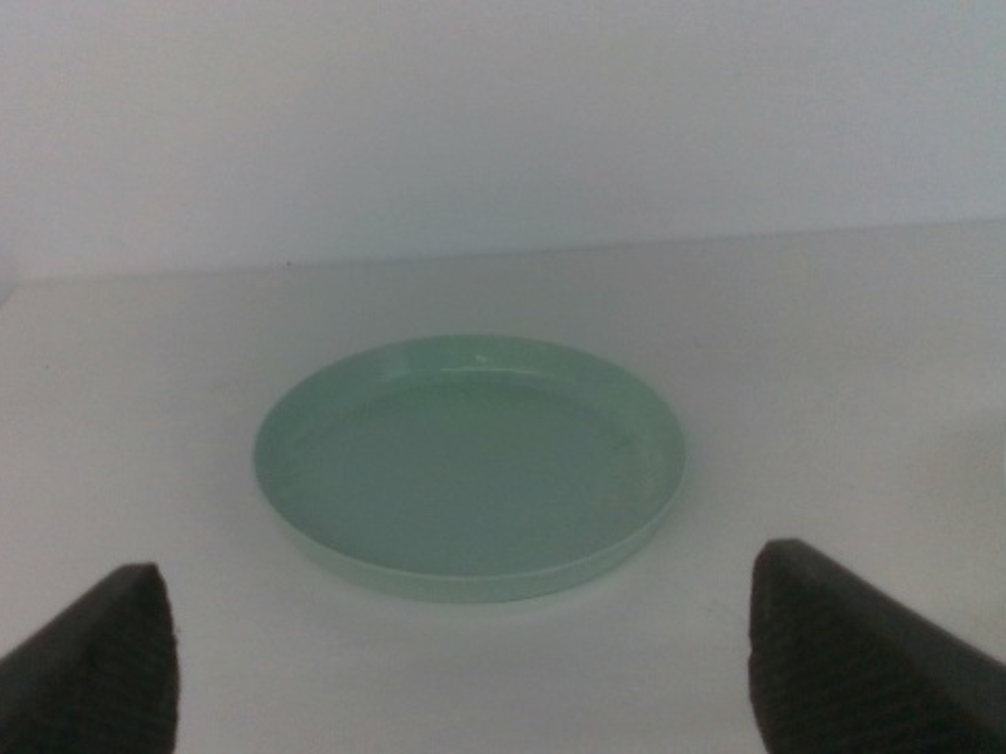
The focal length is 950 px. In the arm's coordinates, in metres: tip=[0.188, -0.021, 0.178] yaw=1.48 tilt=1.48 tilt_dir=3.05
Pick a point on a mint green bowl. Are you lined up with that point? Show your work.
Mint green bowl: pixel (472, 466)
Spot straight below the gripper: below the picture
Error right in the picture ≈ 0.010 m
Error up in the picture ≈ 0.263 m
Picture right, in the arm's axes = (cos(yaw), sin(yaw)) = (cos(1.48), sin(1.48)) = (0.091, 0.996)
Picture up, in the arm's axes = (-sin(yaw), cos(yaw)) = (-0.996, 0.091)
Move = error right · picture right + error up · picture up = 0.010 · (0.091, 0.996) + 0.263 · (-0.996, 0.091) = (-0.261, 0.034) m
Target = tip + move = (0.188, -0.021) + (-0.261, 0.034) = (-0.073, 0.013) m
Length of the move = √((-0.261)² + 0.034²) = 0.263 m
Lined up (within 0.02 m)? 0.263 ≥ 0.02, so no
